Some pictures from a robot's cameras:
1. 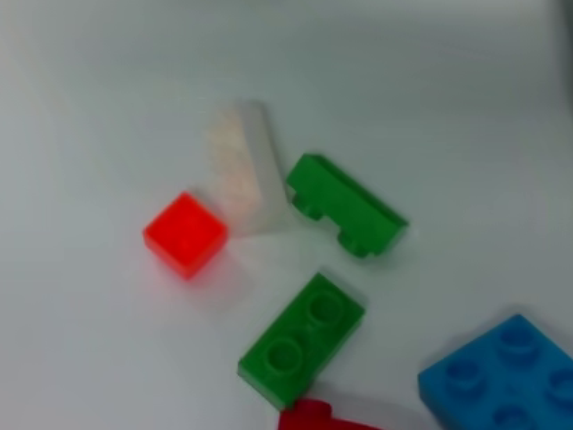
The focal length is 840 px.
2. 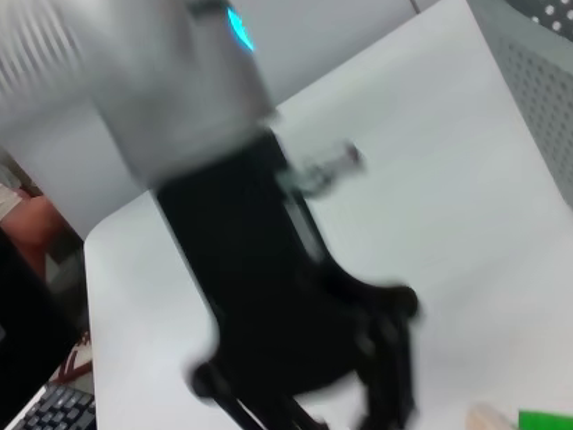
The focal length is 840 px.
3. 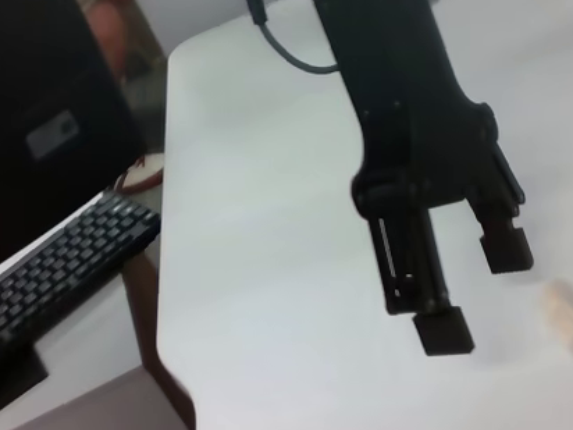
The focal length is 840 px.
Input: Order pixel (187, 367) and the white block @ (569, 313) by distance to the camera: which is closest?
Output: the white block @ (569, 313)
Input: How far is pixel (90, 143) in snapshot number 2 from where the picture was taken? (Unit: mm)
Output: approximately 784 mm
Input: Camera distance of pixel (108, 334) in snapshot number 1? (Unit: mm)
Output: approximately 215 mm
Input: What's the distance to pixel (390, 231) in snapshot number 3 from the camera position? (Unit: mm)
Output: approximately 333 mm
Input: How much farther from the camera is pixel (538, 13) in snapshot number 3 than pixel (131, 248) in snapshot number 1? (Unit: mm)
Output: 343 mm
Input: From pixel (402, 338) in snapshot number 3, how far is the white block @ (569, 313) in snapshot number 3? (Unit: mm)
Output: approximately 76 mm
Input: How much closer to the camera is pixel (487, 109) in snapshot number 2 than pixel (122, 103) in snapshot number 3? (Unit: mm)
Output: 234 mm
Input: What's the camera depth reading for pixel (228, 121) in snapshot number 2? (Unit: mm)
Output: approximately 286 mm
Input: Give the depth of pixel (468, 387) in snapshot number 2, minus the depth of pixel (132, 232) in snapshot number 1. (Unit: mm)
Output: 191 mm
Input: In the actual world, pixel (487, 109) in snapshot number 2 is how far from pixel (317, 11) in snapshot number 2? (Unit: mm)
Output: approximately 235 mm
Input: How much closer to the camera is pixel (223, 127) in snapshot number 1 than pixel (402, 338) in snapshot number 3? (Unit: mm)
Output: 170 mm
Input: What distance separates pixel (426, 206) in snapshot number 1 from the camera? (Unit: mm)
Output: approximately 235 mm
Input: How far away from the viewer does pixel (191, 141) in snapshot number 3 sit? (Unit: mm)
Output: approximately 622 mm
